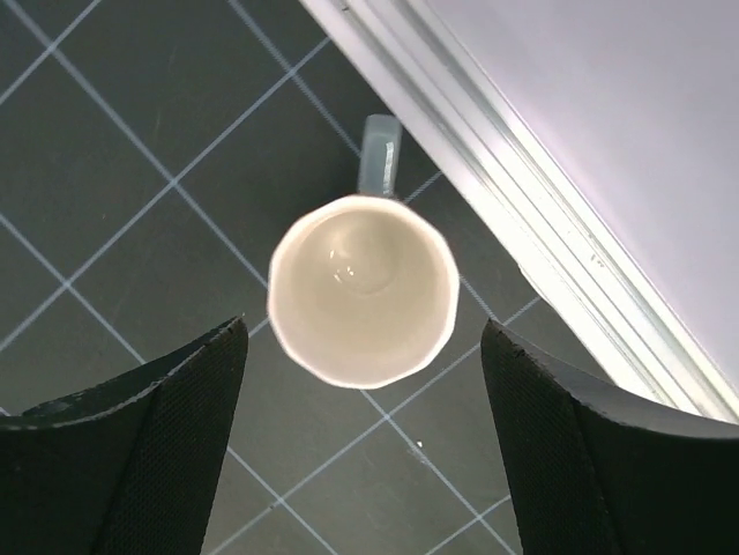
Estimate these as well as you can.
(1) After turning the picture upside down, would the mug end up nearer the top edge than the handle?
Solution: Yes
(2) A caption banner slides in from one edge of the photo. From which edge, bottom or top, must it come to cover the mug before the handle?
Solution: Bottom
(3) Would the mug take up more of the picture if it were relocated to the handle's position?
Solution: Yes
(4) A robot ignoring depth compares the image sizes of the mug and the handle. Would it underestimate or overestimate the true size of the handle relative to the mug?
Solution: Overestimate
